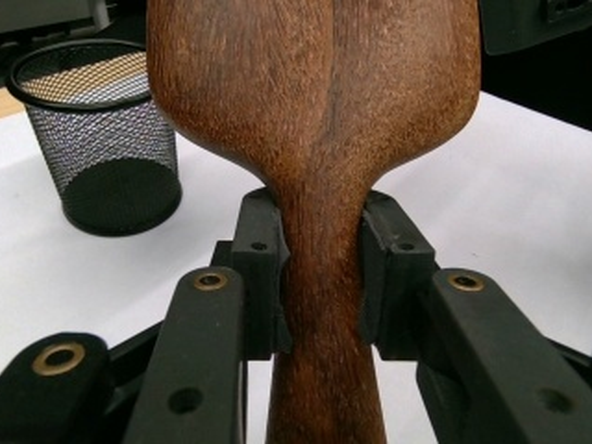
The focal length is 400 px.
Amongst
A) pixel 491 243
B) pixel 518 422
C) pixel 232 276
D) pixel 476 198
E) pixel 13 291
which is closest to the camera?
pixel 518 422

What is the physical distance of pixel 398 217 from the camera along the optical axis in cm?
8.9

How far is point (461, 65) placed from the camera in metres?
0.089

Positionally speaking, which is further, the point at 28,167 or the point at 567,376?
the point at 28,167

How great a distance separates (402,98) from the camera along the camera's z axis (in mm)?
85

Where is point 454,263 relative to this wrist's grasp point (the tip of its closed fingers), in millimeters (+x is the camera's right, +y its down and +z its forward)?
(103, 22, 171)

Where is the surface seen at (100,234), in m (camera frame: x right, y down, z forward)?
(-0.131, 0.008, 0.266)

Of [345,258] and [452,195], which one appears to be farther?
[452,195]

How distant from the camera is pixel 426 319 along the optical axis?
0.242 feet

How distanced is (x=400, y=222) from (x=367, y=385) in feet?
0.114

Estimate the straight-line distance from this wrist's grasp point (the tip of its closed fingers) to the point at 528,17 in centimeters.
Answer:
11.8

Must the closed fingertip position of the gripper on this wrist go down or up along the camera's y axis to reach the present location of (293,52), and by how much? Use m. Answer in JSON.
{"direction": "up", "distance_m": 0.043}

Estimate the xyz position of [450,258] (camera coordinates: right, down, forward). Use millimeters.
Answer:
(110, 26, 288)

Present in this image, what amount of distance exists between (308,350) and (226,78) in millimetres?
59

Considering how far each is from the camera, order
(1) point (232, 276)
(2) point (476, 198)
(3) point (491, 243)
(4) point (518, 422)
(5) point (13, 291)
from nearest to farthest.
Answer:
(4) point (518, 422), (1) point (232, 276), (5) point (13, 291), (3) point (491, 243), (2) point (476, 198)

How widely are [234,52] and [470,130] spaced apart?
0.398 meters

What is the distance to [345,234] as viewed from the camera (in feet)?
0.287

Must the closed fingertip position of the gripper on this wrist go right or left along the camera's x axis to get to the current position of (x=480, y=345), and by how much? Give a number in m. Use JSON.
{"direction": "right", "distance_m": 0.018}

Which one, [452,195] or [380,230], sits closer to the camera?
[380,230]

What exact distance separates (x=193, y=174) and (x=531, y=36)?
244 millimetres

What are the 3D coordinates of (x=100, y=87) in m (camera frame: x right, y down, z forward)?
(-0.122, -0.084, 0.249)

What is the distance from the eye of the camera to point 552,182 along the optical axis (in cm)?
37.1

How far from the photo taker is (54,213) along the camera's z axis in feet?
0.910

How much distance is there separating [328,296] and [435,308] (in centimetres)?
2.3

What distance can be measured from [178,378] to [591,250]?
1.166 feet

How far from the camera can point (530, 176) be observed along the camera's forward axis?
0.374 metres

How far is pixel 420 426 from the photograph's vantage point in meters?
0.202
